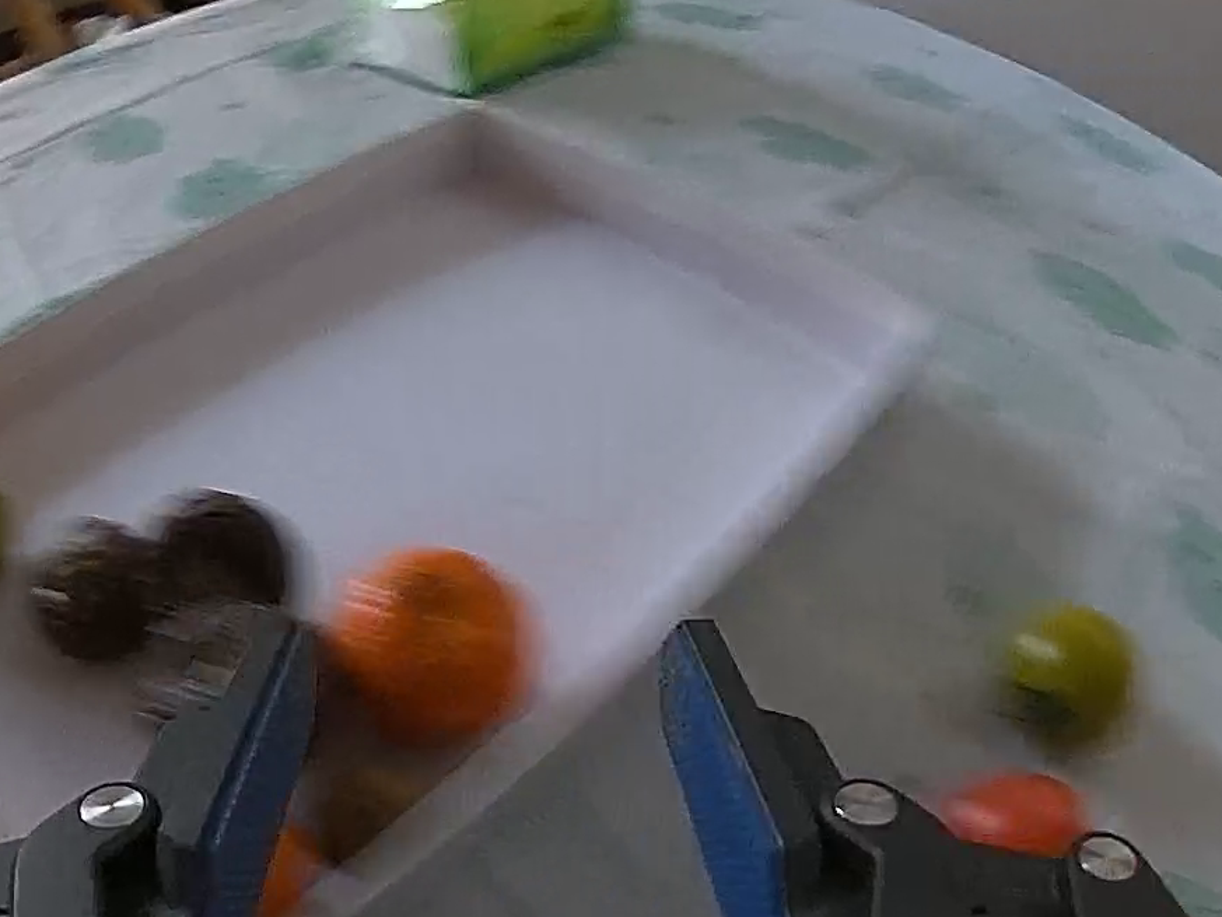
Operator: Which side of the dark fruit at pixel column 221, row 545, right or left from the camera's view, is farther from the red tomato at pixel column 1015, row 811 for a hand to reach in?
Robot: Left.
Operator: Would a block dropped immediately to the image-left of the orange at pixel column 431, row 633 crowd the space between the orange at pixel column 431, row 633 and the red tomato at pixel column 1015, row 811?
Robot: No.
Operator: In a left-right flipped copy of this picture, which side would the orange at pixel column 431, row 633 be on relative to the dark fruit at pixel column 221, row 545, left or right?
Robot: Left.
